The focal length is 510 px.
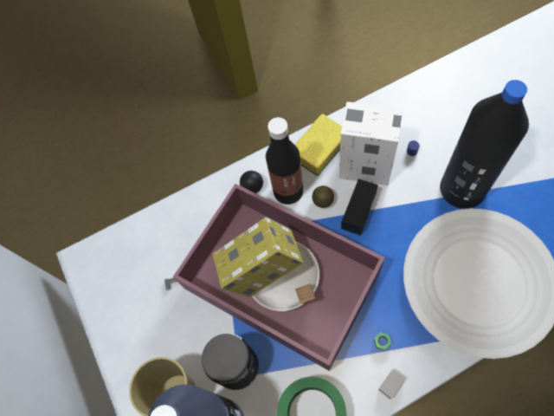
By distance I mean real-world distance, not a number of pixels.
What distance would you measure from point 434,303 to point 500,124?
0.33 metres

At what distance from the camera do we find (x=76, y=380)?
929 millimetres

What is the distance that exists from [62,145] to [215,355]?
1.69m

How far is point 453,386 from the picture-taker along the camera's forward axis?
5.436 feet

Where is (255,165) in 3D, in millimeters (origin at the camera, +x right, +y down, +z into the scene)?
(-42, -85, 1041)

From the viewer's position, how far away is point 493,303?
879 mm

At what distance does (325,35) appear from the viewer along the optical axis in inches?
90.66

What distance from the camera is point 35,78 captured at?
7.703 feet

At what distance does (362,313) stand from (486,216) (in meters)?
0.29

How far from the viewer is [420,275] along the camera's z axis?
904 millimetres

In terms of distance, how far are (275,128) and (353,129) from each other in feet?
0.48

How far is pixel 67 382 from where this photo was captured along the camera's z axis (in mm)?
892

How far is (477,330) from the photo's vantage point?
0.86 meters

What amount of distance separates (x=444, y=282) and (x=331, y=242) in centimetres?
21.3

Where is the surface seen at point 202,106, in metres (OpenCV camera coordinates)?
(-0.314, -0.433, 2.205)

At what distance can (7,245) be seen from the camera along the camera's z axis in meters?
2.02

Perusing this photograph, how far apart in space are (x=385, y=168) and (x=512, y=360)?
1.10 meters

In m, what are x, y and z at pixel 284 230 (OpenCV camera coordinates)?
(0.013, 0.038, 0.862)

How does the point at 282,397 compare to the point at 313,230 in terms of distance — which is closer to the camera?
the point at 282,397
